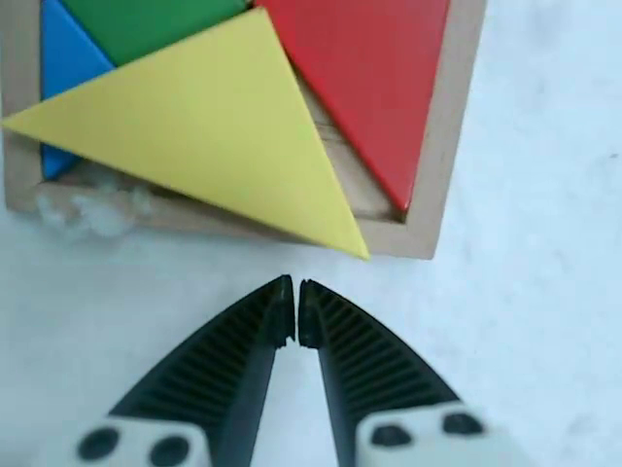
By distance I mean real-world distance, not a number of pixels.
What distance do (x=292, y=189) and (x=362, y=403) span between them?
0.198 ft

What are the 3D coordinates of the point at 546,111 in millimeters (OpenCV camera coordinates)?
(69, -37, 135)

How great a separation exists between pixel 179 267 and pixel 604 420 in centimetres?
16.3

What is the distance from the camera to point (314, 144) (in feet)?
0.395

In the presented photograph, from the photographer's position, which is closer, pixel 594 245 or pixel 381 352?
pixel 381 352

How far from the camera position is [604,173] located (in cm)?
14.0

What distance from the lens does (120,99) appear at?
0.367 ft

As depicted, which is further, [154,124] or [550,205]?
[550,205]

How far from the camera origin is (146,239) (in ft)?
0.448

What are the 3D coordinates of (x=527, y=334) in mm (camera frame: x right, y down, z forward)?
(71, 35, 152)

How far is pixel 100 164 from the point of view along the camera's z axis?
0.126 metres

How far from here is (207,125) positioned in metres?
0.116

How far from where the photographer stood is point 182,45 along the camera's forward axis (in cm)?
11.0

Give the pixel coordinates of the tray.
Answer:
(442, 127)

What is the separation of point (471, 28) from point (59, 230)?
0.133 metres

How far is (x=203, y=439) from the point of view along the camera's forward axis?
2.93 inches

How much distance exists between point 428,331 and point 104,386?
111 millimetres

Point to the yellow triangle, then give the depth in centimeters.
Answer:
(209, 136), 11.7 centimeters
